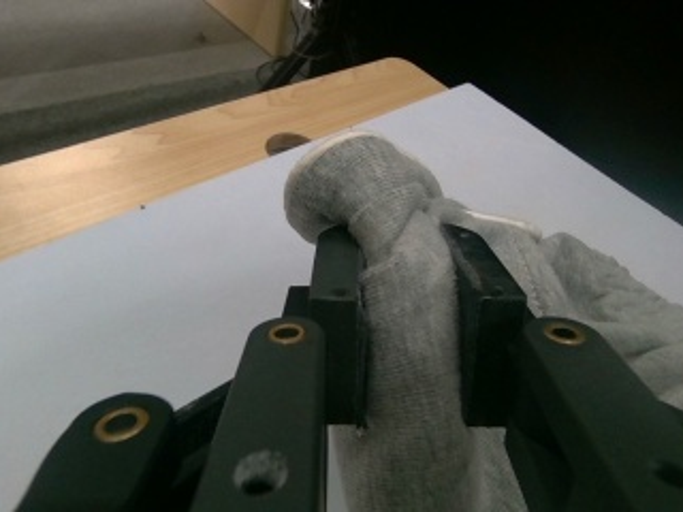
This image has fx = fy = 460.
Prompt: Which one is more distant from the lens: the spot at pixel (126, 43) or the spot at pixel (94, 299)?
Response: spot at pixel (126, 43)

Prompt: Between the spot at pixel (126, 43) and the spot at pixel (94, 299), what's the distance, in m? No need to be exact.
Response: 1.74

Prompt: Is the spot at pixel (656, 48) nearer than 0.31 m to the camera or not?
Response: No.

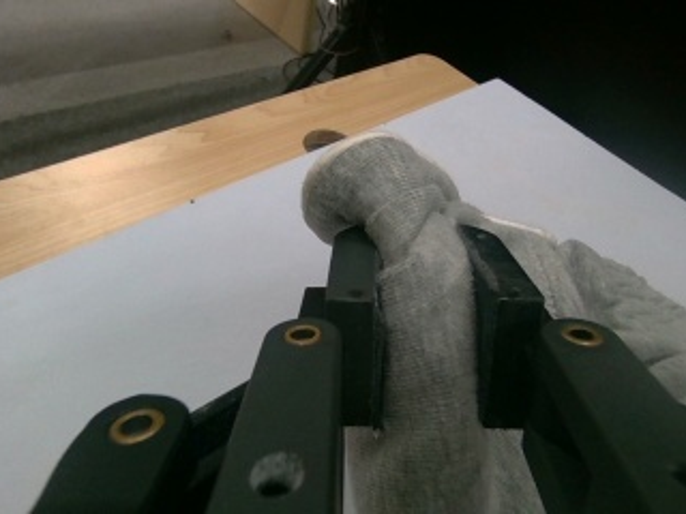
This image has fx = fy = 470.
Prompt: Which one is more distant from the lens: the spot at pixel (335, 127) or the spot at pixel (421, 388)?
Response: spot at pixel (335, 127)

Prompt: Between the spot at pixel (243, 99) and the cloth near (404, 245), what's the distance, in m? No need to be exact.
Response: 1.64

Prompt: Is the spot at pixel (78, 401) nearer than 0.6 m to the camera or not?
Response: Yes.

